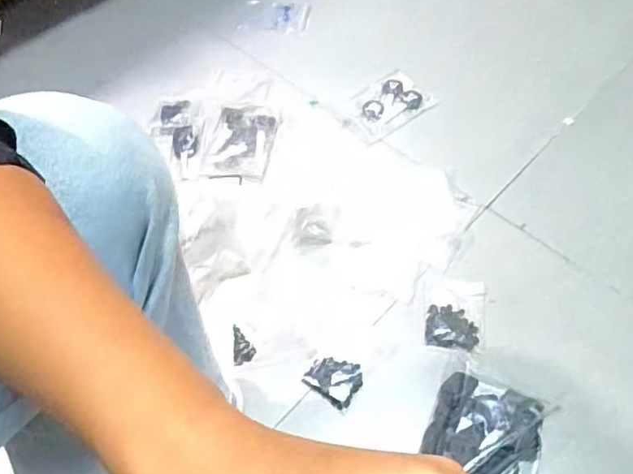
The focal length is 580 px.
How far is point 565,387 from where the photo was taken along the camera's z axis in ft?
2.085

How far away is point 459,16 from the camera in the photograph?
1025 millimetres

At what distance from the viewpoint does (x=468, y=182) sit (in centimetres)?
78.8

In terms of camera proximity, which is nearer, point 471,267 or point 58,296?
point 58,296

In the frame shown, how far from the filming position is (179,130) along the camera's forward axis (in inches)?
33.11

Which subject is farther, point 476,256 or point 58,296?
point 476,256

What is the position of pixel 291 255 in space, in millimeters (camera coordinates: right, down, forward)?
(-32, 23, 738)

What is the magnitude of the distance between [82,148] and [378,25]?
88.9 cm

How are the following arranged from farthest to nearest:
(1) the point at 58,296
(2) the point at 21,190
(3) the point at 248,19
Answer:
(3) the point at 248,19 > (2) the point at 21,190 > (1) the point at 58,296

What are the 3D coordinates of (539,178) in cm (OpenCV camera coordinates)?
(30.9, -8.2, 80.5)

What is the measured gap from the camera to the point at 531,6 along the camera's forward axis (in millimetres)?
1033

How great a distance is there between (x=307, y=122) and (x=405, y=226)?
0.232 meters

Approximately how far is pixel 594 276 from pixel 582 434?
0.207 metres

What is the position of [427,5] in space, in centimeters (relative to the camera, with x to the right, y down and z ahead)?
(20.0, -41.7, 104.3)

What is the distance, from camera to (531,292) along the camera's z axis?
27.88 inches

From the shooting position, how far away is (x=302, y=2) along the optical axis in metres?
1.061

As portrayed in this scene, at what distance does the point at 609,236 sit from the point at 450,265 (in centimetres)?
22.0

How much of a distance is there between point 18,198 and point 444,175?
25.79 inches

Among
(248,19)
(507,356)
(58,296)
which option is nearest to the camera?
(58,296)

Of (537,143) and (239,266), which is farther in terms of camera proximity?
(537,143)

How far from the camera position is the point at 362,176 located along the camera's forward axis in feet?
2.634

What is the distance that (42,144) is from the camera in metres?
0.259

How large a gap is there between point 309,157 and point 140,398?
2.236ft
